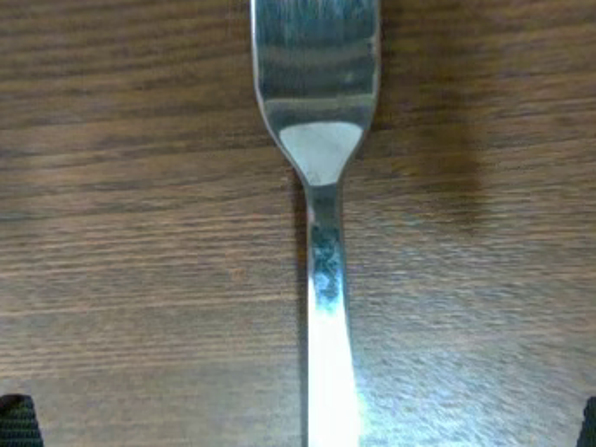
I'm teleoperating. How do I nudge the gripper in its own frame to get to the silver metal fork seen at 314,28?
2 millimeters right; 59 millimeters up; 43 millimeters forward
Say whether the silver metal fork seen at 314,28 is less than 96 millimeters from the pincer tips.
yes
